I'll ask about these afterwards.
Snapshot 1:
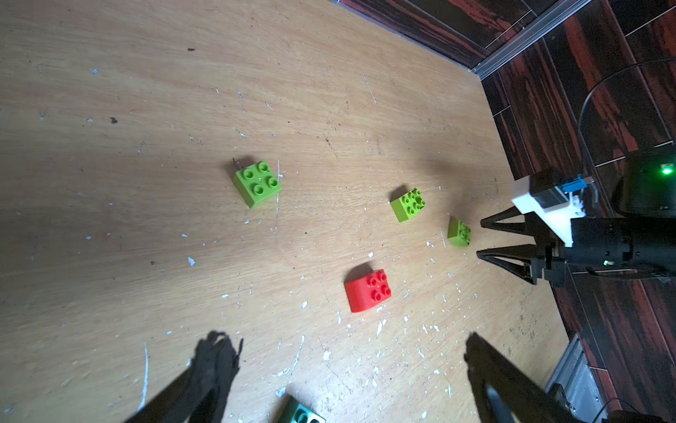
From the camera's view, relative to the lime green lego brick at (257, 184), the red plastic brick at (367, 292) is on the right.
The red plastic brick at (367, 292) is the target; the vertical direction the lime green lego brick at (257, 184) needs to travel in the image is down.
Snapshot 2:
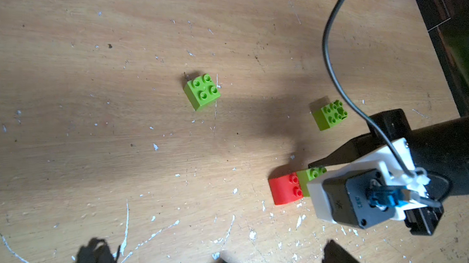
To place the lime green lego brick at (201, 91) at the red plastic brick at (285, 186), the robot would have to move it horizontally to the right in the image.
